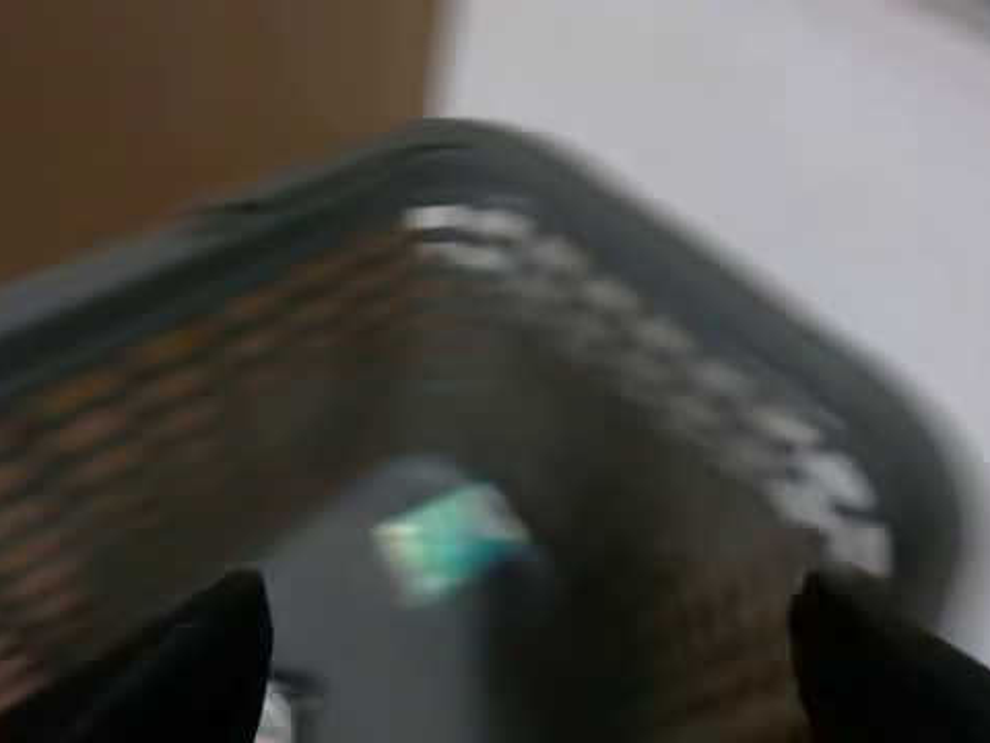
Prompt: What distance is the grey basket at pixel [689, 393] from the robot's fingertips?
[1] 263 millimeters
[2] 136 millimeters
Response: 1

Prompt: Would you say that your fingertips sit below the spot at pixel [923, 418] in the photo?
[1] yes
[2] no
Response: 1

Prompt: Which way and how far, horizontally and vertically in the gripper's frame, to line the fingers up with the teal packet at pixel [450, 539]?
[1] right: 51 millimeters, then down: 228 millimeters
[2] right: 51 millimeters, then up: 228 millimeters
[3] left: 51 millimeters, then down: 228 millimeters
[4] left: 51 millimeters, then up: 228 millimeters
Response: 3

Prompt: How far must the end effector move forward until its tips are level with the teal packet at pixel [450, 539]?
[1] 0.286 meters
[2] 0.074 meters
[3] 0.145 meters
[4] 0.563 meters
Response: 1

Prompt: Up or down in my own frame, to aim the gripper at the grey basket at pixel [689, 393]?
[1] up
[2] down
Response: 2

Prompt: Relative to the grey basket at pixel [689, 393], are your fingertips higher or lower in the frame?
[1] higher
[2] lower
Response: 2

